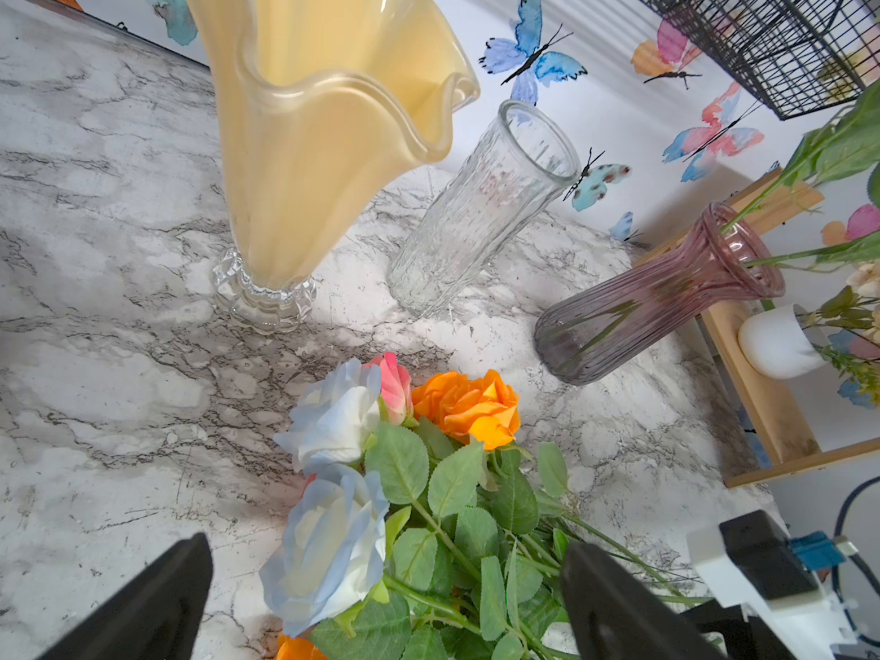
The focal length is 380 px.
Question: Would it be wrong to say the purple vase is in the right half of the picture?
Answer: No.

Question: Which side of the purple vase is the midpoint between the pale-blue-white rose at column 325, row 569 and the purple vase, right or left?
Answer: Left.

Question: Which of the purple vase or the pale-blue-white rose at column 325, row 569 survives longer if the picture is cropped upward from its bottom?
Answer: The purple vase.

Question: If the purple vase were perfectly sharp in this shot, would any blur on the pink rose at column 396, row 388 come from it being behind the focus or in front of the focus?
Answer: In front of the focus.

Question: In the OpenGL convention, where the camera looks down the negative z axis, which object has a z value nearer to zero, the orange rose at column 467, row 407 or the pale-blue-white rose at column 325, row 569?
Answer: The pale-blue-white rose.

